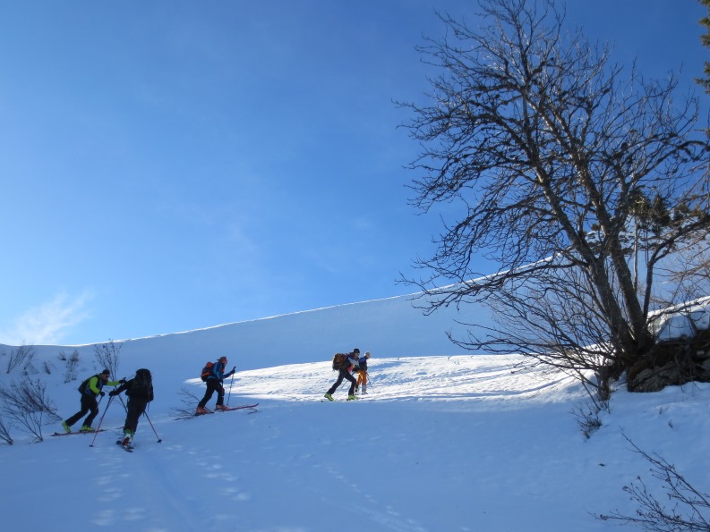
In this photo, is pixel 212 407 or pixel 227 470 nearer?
pixel 227 470

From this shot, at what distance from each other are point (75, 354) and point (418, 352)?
63.1 ft

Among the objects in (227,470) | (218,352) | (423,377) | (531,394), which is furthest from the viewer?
(218,352)

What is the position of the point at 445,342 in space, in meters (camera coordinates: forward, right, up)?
(24.07, 5.16, -4.39)

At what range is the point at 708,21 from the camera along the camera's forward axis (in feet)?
28.4

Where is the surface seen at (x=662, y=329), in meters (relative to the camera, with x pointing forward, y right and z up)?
(6.39, 4.65, -0.98)

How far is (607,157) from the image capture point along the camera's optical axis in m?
6.12

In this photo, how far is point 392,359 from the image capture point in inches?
762

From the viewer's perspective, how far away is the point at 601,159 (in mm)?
6057

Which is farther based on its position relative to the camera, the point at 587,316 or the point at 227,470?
the point at 587,316

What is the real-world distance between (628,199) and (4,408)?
53.3ft

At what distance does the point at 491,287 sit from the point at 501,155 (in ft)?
6.57

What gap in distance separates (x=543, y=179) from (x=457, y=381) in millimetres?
7186

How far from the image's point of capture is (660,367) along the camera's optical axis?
230 inches

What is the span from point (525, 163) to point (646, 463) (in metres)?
4.17

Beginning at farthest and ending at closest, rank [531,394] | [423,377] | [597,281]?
[423,377] → [531,394] → [597,281]

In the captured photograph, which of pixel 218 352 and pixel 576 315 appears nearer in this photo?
pixel 576 315

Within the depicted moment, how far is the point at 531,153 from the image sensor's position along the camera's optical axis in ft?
21.7

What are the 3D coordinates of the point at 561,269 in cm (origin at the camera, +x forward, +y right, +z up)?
(729, 353, -8)

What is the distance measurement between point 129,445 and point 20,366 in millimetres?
21397

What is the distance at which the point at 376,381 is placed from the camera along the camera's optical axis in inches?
603

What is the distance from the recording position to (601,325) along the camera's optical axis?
6703mm

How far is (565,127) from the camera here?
6.80 m
